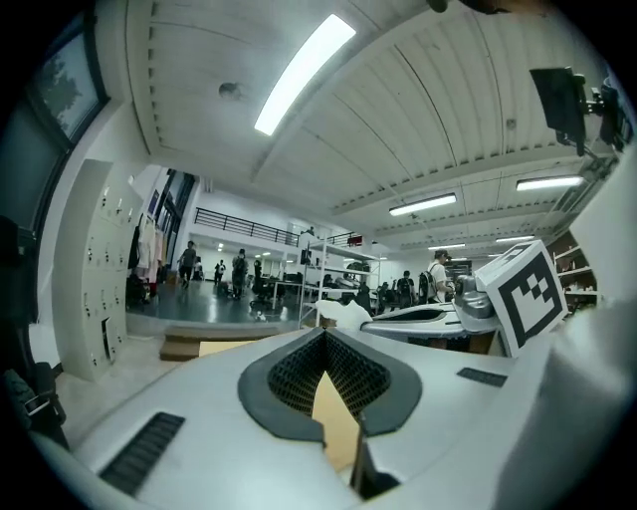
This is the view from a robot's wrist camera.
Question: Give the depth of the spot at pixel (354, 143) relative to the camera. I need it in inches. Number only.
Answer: 62.7

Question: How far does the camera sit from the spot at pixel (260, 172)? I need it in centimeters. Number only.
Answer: 210.1

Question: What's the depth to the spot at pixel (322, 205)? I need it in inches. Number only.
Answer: 130.0

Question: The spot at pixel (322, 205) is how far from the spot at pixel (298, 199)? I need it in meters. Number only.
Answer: 0.630

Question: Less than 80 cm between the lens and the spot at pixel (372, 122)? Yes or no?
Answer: no

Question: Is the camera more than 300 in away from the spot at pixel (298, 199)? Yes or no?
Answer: no

